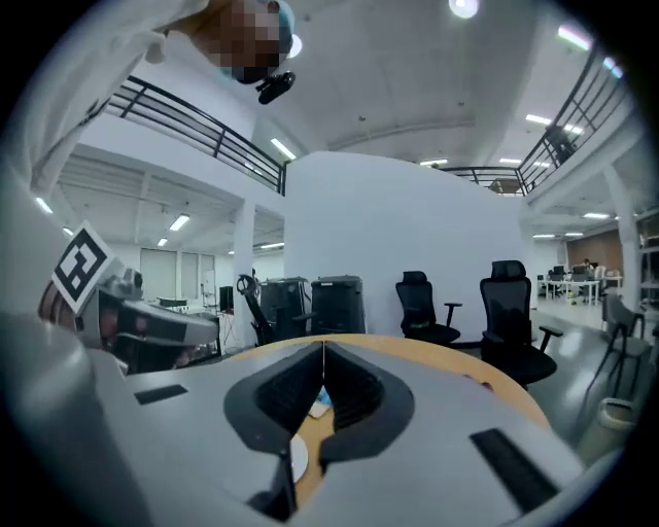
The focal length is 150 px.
Prompt: Estimate the camera's range to pixel x=247, y=319. Answer in a sentence.
Response: From the lens, pixel x=247, y=319 is about 2.11 m away.

Prompt: Tell me the distance from the camera to pixel x=226, y=217. Answer in a sentence.
Response: Relative to the camera, pixel x=226, y=217 sits at a depth of 2.69 m.

Prompt: Is pixel x=370, y=123 nearer to the point the photo was taken from than pixel x=185, y=318? Write 1 for yes and 0 for no.
Response: 0

Prompt: How far is pixel x=315, y=246 beyond pixel x=189, y=183 as seen from the camera? Answer in a sentence.
Response: Behind pixel x=189, y=183, at a greater camera distance, sits pixel x=315, y=246, by 1.03 m.

Prompt: How far back from the lens is pixel x=320, y=357? Answer in a sentence.
Response: The z-distance from the camera to pixel x=320, y=357 is 0.10 m.

Prompt: What's the distance between pixel x=185, y=318 and pixel x=247, y=319? Answer in a sentence.
Response: The straight-line distance between pixel x=185, y=318 and pixel x=247, y=319 is 2.37 m.

